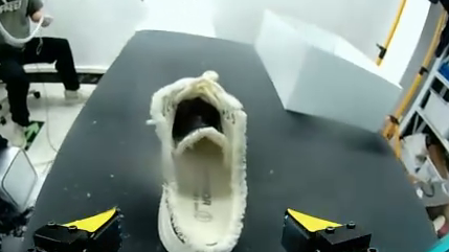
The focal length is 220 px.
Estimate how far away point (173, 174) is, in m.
0.189
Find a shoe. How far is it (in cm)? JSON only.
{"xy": [199, 121], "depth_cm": 22.9}
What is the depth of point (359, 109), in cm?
40.4
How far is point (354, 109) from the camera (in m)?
0.406
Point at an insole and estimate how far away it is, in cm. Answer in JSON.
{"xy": [201, 205], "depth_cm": 21.2}
